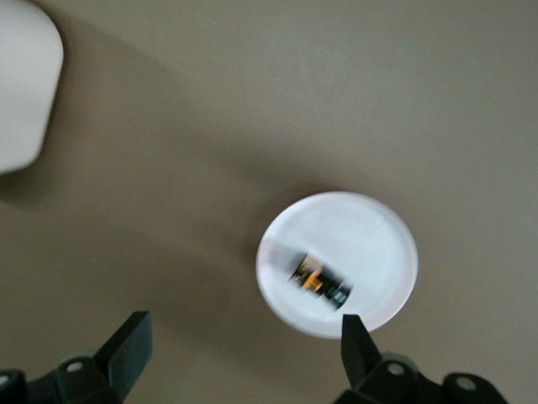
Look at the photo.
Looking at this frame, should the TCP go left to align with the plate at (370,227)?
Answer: no
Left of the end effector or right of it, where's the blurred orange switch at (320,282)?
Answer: right
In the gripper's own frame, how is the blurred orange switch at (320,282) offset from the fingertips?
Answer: 69 mm right / 53 mm down / 201 mm forward
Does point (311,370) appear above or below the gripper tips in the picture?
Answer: below
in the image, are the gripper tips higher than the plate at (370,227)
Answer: no
